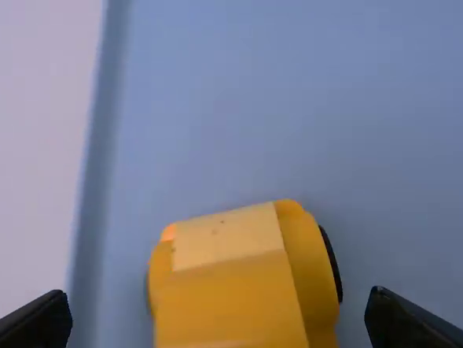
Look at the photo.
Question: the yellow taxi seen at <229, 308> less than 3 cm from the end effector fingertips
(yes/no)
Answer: Yes

